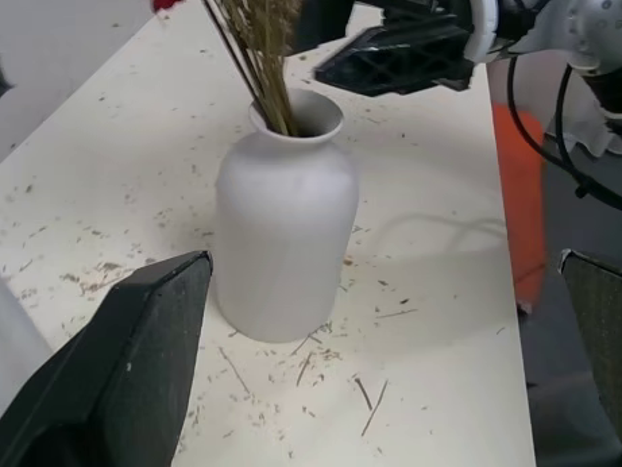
> width of the tall vase at x=288, y=189?
approx. 6.9 centimetres
